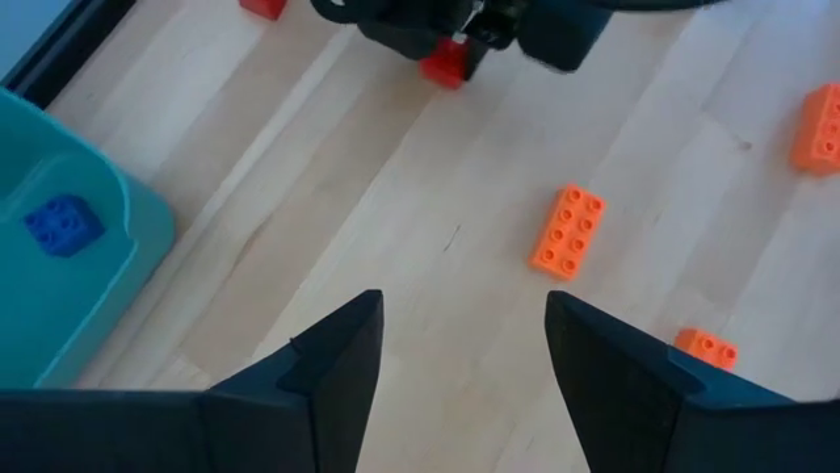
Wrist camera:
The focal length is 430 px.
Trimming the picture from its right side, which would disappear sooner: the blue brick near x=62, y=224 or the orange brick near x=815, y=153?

the orange brick

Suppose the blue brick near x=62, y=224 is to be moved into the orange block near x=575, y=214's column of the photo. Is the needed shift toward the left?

no

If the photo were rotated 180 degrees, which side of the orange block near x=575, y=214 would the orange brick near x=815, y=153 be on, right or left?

left

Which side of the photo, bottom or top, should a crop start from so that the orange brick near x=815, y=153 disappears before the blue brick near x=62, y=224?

top

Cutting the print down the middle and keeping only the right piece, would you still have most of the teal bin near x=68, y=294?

no

